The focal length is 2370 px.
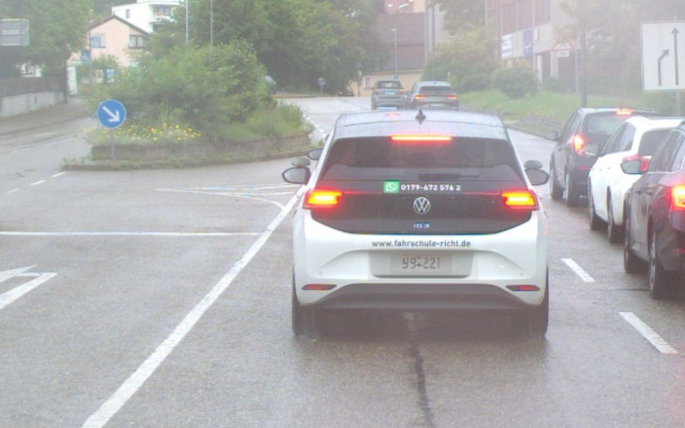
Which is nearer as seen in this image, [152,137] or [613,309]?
[613,309]

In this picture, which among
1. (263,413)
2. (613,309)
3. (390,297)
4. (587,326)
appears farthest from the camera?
(613,309)

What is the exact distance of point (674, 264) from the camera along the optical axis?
19.7 meters

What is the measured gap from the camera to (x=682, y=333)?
1673 centimetres

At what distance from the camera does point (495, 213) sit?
15506 mm

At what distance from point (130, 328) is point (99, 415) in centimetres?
482

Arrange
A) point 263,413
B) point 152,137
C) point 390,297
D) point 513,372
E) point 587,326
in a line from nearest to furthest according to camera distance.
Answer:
1. point 263,413
2. point 513,372
3. point 390,297
4. point 587,326
5. point 152,137

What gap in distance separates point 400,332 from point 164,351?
1710mm

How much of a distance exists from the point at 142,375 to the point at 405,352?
2.25m

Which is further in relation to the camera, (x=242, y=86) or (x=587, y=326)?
(x=242, y=86)

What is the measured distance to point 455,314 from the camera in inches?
613

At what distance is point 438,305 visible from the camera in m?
15.5

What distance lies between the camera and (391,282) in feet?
50.8

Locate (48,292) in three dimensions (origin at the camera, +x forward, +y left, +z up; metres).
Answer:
(20.05, 2.48, -0.65)

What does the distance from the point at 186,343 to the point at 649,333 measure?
3344 millimetres

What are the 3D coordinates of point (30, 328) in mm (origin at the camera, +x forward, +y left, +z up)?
(16790, 2195, -804)

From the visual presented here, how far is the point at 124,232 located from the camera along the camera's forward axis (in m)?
28.5

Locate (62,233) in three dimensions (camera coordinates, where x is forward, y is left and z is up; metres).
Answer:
(28.51, 3.35, -0.23)

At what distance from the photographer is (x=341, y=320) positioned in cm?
1567

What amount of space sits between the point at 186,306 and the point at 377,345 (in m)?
3.53

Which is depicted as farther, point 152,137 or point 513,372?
point 152,137

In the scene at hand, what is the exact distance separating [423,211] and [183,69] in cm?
3560

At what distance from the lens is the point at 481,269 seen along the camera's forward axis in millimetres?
15351
